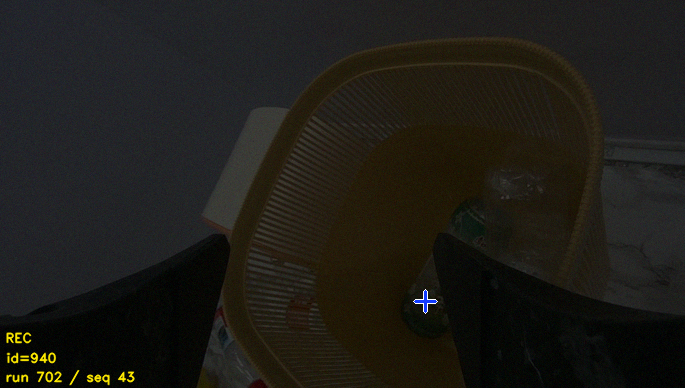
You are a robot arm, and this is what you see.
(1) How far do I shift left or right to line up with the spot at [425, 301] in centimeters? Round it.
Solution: Right 10 cm.
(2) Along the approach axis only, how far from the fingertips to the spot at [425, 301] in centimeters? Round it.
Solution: Approx. 8 cm.
